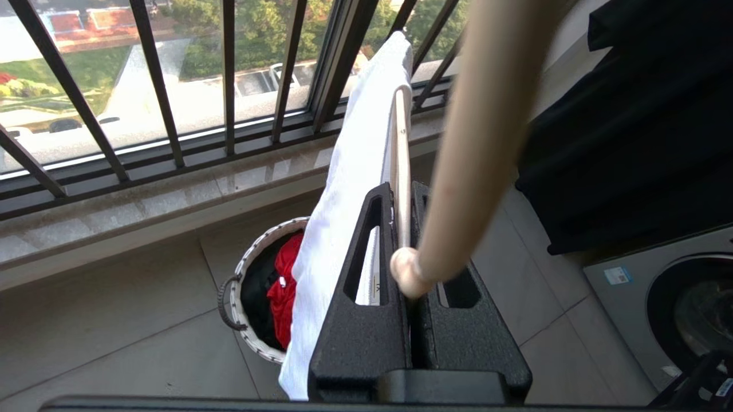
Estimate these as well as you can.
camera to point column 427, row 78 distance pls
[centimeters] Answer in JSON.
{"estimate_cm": 99.2}

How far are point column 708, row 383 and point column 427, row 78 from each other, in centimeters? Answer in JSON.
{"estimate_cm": 82.3}

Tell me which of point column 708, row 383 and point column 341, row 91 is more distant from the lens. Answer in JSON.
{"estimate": "point column 341, row 91"}

